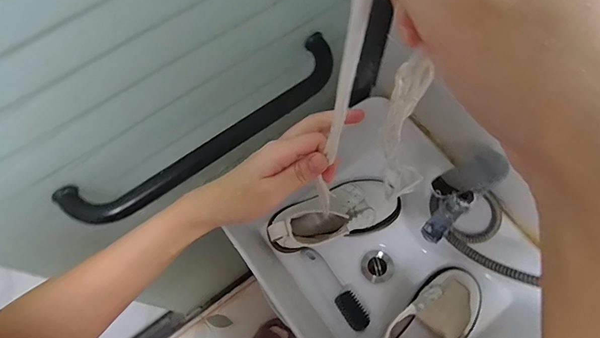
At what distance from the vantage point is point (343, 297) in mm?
656

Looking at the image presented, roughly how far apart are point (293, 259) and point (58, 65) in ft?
1.608

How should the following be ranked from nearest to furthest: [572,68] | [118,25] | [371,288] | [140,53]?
[572,68]
[118,25]
[140,53]
[371,288]

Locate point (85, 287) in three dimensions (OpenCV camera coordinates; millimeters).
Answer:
(-170, 94, 312)

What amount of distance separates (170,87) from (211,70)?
0.167ft

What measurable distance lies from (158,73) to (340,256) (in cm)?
45.4

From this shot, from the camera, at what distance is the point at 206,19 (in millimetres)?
396

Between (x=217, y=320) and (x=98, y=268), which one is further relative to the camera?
(x=217, y=320)

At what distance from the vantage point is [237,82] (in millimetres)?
508

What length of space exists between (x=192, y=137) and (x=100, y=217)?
152 mm

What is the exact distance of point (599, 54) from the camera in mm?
102

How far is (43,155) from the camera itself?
391mm

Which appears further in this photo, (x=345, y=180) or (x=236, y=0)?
(x=345, y=180)

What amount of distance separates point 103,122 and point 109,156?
5.6cm

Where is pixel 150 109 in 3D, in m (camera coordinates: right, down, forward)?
(-0.165, -0.065, 0.439)

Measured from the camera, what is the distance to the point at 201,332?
1.280 metres

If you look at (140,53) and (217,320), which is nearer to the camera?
(140,53)

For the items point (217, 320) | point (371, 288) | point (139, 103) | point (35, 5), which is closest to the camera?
point (35, 5)

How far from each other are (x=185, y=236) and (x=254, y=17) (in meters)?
0.246

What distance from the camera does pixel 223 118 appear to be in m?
0.543

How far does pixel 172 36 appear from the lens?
385mm

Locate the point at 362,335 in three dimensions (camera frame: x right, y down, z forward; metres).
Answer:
(0.103, 0.278, 0.657)

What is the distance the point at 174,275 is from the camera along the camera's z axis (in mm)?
949
